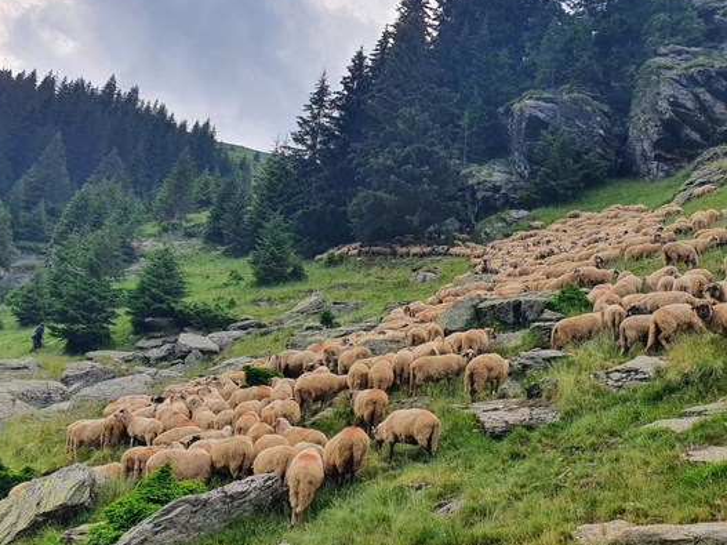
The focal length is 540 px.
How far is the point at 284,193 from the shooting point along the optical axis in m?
57.8

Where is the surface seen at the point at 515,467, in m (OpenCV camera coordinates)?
(2.52, 3.23, 8.67)

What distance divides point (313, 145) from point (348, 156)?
6.18 metres

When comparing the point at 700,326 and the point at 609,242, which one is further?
the point at 609,242

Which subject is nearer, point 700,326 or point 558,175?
point 700,326

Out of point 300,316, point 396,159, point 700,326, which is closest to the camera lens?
point 700,326

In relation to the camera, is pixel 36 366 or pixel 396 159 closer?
pixel 36 366

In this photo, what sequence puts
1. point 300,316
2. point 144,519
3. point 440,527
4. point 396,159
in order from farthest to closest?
point 396,159 → point 300,316 → point 144,519 → point 440,527

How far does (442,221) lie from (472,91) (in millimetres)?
26255

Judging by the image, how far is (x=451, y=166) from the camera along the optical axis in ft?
176

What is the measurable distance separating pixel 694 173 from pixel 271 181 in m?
39.6

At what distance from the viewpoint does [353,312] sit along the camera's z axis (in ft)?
103

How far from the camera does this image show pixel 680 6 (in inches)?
2349

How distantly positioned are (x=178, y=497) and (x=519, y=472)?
18.8 feet

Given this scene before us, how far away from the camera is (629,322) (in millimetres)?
11935

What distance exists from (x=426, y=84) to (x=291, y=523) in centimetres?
5506

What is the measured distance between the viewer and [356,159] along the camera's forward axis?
5231 cm

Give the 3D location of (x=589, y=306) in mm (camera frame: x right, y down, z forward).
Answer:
(7084, 1076, 16273)

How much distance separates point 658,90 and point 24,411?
177ft

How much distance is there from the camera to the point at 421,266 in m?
40.4

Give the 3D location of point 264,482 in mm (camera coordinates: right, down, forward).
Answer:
(-1685, 3621, 9454)

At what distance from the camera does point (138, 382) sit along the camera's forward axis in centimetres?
2374

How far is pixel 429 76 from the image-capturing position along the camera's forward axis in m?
60.5
